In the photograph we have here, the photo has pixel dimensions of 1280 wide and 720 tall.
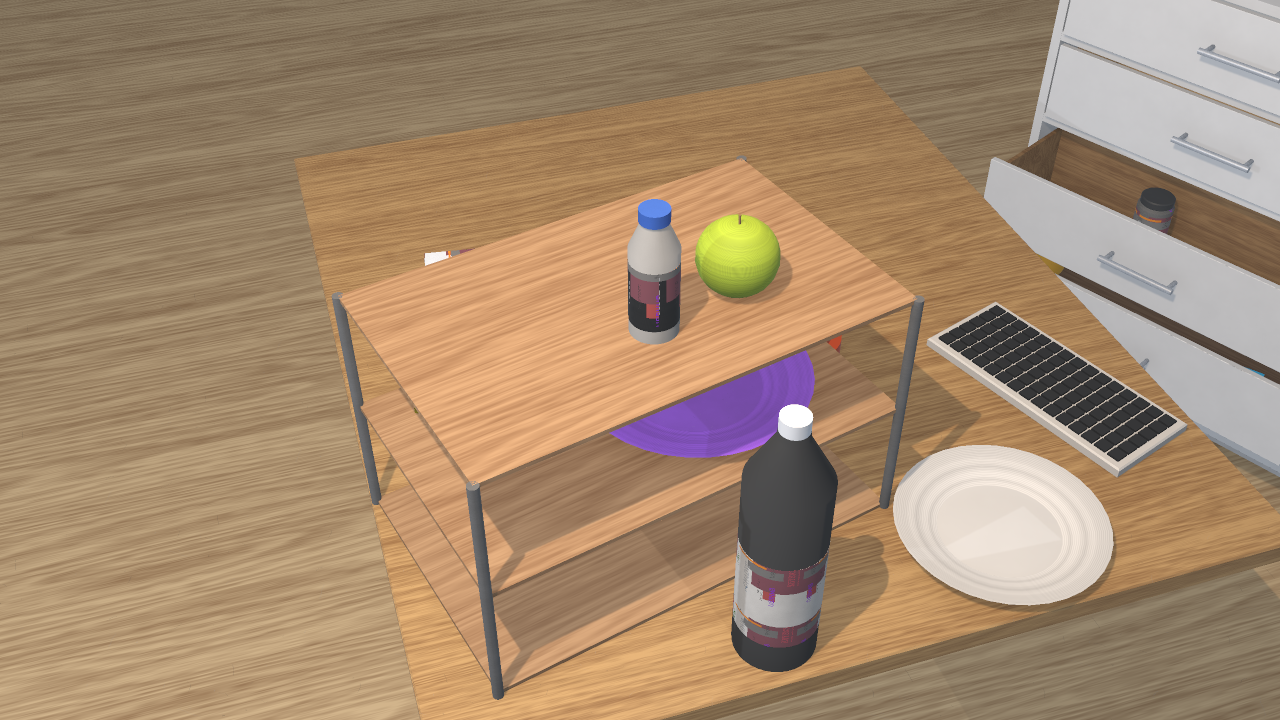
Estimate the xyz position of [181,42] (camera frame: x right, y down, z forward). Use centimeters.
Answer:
(-134.8, -93.4, 386.9)

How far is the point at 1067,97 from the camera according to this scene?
2.446 meters

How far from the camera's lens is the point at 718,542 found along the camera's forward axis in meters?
1.447

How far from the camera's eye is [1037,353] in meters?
1.672

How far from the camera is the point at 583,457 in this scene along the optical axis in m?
1.342

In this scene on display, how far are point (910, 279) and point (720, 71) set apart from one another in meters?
2.037

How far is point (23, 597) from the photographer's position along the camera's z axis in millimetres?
2292

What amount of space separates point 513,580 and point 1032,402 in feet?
2.380

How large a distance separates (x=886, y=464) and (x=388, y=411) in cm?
54.5

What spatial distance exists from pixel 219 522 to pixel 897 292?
5.123 feet

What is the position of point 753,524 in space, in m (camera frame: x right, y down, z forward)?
(0.104, 0.151, 1.204)

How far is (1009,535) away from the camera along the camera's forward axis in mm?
1455

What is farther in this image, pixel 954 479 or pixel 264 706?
pixel 264 706

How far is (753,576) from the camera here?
4.085 ft

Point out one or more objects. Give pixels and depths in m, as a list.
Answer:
- bottle (783, 546): 1.200 m
- plate (1003, 525): 1.467 m

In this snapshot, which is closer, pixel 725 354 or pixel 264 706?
pixel 725 354

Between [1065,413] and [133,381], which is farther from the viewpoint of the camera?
[133,381]

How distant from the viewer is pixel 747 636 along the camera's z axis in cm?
130.6
